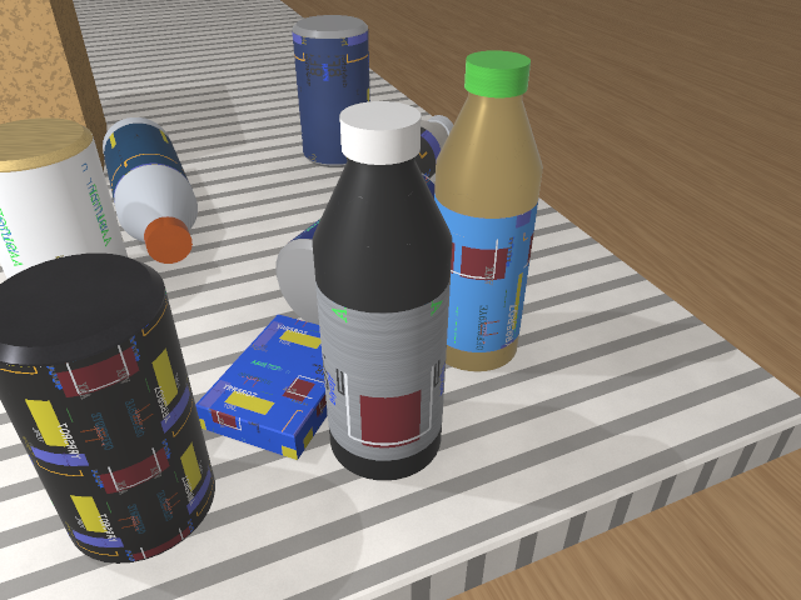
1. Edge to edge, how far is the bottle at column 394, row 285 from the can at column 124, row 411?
6 centimetres
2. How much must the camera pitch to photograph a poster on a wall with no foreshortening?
36 degrees
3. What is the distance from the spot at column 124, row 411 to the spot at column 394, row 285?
11 centimetres
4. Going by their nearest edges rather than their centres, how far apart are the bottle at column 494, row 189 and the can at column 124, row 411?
14 centimetres
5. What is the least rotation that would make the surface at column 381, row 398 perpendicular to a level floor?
0 degrees
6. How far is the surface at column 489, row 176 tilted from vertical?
23 degrees
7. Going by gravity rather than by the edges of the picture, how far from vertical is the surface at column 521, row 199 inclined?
0 degrees
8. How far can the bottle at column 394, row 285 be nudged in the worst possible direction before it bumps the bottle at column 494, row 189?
4 centimetres
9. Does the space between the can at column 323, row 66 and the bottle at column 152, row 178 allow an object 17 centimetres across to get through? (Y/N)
N
